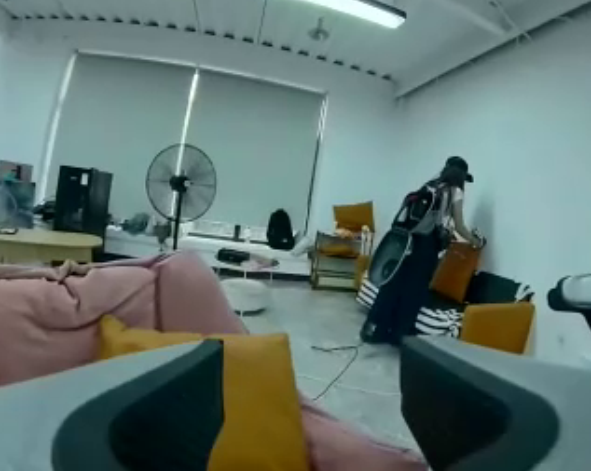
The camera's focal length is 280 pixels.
Input: Which one is more in the foreground, the point at <250, 276> or the point at <396, 23>?
Output: the point at <396, 23>
Input: I want to know how far the point at <347, 229> is from the camera.
Output: 3.53 m
Input: Please report the distance between the lens and the point at <114, 58>.
Output: 2.93 m
Input: The point at <347, 229> is how far from the point at <362, 90>?
Output: 1.99 m
